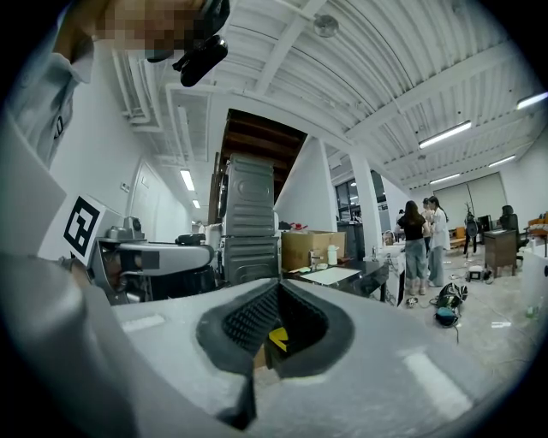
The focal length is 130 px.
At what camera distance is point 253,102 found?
1.193 m

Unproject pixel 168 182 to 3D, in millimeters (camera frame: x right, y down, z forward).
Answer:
(-2699, -875, 2582)

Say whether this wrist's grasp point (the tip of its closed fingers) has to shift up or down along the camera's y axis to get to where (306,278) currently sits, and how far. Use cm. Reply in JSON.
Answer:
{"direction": "down", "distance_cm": 35.9}

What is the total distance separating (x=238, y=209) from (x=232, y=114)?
4.514 ft

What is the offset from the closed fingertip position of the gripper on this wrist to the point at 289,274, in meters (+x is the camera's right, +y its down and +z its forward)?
(0.100, 0.382, 0.847)

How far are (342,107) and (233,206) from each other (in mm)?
2027

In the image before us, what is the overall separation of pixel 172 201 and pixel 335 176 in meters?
6.995

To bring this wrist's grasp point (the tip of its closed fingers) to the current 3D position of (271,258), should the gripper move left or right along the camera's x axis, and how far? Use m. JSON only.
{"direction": "left", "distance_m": 0.051}

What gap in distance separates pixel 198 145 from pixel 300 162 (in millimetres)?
1931

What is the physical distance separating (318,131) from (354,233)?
1723 millimetres

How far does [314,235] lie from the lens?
1.169 meters

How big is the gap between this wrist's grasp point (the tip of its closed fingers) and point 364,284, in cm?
86.3

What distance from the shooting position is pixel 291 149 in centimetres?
209.0

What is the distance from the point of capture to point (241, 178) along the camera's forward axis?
1202 mm

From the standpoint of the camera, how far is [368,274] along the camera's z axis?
2.343 feet

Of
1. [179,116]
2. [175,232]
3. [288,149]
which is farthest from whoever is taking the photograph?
[175,232]

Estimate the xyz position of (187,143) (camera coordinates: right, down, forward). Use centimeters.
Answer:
(-141.0, -117.7, 163.1)

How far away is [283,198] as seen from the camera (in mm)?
2712

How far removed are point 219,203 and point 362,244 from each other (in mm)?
2322

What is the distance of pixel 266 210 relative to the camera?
4.209ft

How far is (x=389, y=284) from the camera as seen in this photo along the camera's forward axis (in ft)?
3.682

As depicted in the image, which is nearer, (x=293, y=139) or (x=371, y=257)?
(x=371, y=257)

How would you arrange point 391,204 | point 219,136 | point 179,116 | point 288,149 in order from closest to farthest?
point 179,116 → point 219,136 → point 288,149 → point 391,204

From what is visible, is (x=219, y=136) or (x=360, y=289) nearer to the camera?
(x=360, y=289)

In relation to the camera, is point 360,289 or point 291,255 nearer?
point 360,289

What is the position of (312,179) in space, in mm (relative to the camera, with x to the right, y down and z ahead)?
(544, -617, 1973)

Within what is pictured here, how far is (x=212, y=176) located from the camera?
2.605m
